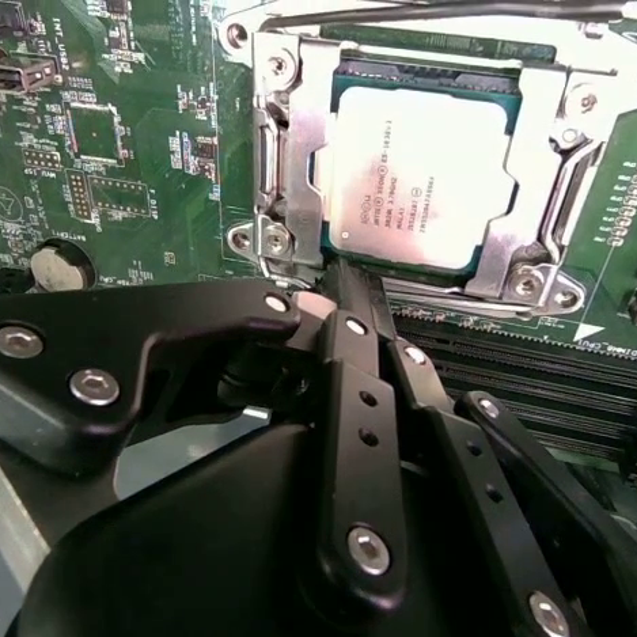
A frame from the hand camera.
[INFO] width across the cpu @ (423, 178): 4.4 cm.
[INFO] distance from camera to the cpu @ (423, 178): 13.3 cm.
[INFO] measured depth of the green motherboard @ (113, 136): 15.7 cm.
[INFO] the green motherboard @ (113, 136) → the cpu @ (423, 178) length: 9.1 cm.
